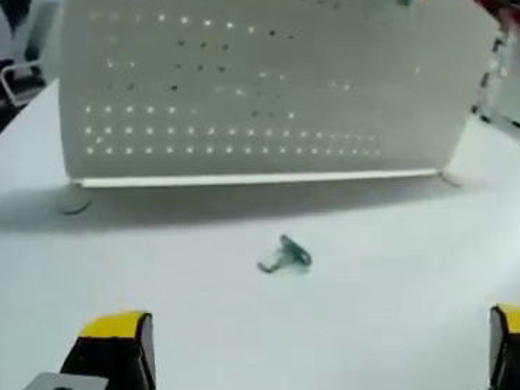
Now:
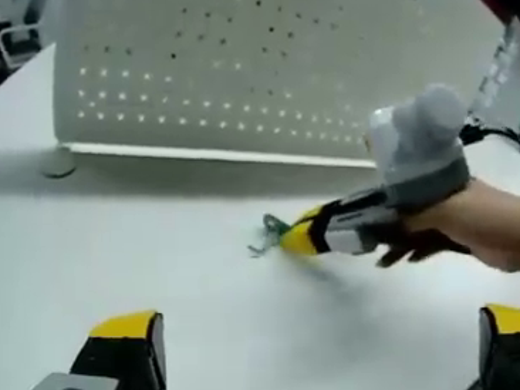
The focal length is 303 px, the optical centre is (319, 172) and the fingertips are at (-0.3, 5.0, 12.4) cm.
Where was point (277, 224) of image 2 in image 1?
[289, 242]
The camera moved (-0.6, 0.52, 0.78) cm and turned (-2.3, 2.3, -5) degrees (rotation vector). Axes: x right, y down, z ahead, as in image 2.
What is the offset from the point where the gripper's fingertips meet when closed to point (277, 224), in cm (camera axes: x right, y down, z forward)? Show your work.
In image 1: (289, 242)
Lens distortion: small
With the camera's turn undone = (289, 242) rotated by (2.3, -2.3, 5) degrees = (272, 226)
Parallax in x = 272 − 277 = -5 px, too small to triangulate
Depth by eye ≈ 29.9 cm
Right of the camera = (x − centre x) × depth ÷ focal length = (277 − 319) × 29.9 ÷ 303 = -4.1 cm
Down from the camera = (y − centre y) × depth ÷ focal length = (224 − 172) × 29.9 ÷ 303 = 5.1 cm
From the fingertips = (right, down, depth) − fingertips = (-4.1, 5.1, 29.9) − (-0.3, 5.0, 12.4) = (-3.8, 0.1, 17.5) cm
Would closing now pinch that exact spot? no
